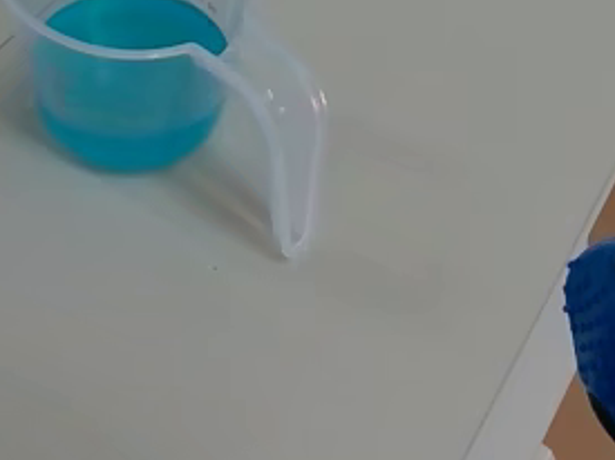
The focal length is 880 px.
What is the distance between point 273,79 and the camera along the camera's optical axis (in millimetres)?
295

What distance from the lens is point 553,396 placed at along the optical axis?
32.8 cm

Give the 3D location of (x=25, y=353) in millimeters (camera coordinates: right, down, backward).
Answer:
(-101, 45, -311)

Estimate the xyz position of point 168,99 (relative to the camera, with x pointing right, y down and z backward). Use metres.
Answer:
(-0.050, -0.047, -0.319)

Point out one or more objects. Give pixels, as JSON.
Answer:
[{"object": "blue beaker", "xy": [126, 16]}]

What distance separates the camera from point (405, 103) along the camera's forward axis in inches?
15.31

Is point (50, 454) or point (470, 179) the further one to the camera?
point (470, 179)

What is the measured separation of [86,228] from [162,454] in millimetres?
95

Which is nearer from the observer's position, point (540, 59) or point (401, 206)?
point (401, 206)

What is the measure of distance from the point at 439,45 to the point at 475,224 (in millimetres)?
96

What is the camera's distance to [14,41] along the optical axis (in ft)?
1.25

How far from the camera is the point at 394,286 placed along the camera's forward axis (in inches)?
13.51

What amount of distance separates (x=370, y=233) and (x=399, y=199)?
0.02 m

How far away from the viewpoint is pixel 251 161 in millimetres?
362

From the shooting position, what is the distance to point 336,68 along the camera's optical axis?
0.39m

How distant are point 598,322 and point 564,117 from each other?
1.013 ft

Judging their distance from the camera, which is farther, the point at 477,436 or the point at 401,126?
the point at 401,126

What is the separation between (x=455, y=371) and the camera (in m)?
0.33
